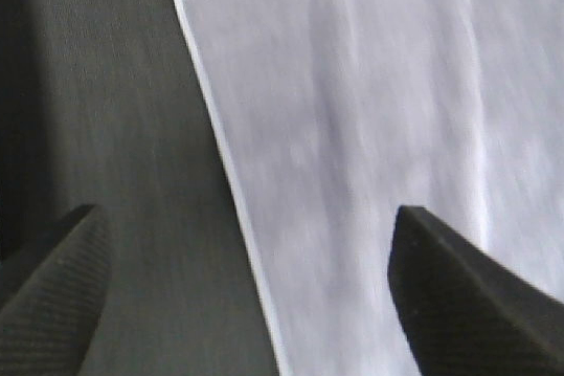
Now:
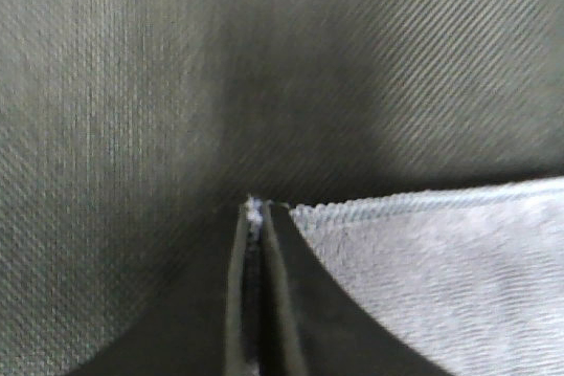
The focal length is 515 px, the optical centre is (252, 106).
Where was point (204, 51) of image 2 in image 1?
out of view
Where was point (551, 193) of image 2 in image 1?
out of view
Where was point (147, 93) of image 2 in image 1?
out of view
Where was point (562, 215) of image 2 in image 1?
out of view
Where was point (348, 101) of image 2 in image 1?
out of view
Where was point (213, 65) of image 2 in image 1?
out of view
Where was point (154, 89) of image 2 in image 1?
out of view
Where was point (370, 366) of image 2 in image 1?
on the gripper
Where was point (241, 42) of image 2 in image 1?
out of view
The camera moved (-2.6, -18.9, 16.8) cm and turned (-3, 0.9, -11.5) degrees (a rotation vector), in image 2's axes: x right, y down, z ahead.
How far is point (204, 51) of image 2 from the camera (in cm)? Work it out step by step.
Match in image 1: out of view, so can't triangulate
Depth by eye: about 13.9 cm
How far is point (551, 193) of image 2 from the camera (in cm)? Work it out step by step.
Match in image 1: out of view, so can't triangulate
Depth by eye: about 14.0 cm
